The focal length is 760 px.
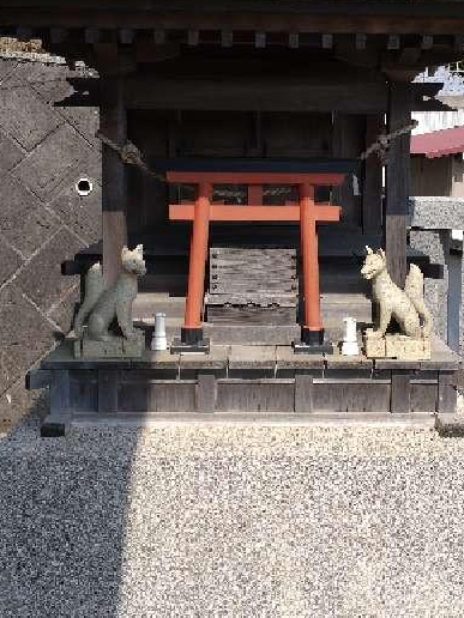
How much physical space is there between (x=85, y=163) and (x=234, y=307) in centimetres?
484

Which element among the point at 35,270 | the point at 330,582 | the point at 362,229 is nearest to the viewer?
the point at 330,582

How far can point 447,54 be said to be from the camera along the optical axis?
14.6 feet

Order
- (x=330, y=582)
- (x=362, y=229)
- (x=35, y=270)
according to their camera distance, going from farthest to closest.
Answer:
(x=35, y=270), (x=362, y=229), (x=330, y=582)

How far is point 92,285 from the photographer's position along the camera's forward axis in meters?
4.78

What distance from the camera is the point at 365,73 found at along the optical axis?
183 inches

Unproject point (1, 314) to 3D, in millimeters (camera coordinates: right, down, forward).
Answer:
(-2708, 51, 9162)

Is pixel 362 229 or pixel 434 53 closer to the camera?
pixel 434 53

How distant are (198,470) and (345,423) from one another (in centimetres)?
95

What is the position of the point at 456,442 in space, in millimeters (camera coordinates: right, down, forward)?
(1301, 772, 4427)

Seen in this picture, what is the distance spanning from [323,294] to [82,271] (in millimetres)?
1753

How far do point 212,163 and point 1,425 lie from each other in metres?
5.74

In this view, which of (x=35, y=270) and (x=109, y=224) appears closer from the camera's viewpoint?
(x=109, y=224)

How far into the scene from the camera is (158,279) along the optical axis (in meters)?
5.46

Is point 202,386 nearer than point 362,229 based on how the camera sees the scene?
Yes

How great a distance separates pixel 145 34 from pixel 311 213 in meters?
1.44

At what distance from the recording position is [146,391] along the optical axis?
4.72 meters

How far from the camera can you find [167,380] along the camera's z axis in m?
4.67

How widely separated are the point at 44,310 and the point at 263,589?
19.0ft

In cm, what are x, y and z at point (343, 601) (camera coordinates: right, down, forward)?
(59, 155, 415)

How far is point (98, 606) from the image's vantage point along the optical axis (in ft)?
13.7

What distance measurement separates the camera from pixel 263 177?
4.59 metres

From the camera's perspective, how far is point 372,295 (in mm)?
4755
